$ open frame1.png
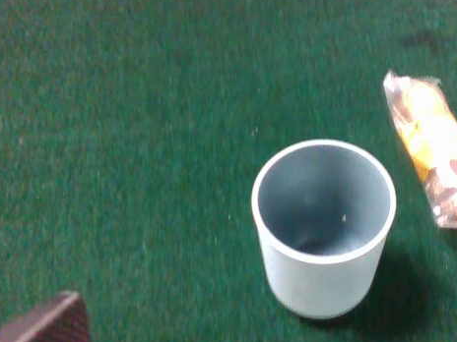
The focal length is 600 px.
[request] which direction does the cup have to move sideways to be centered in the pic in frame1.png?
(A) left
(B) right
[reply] (A)
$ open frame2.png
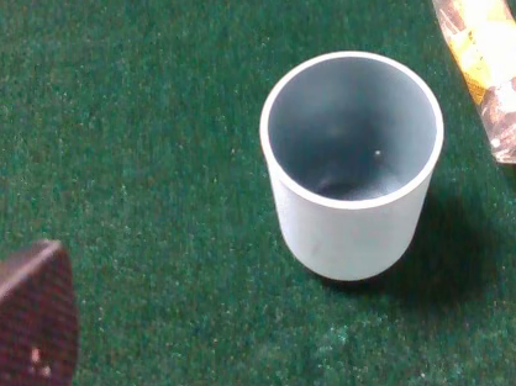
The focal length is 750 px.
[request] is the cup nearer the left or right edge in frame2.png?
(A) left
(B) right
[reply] (B)
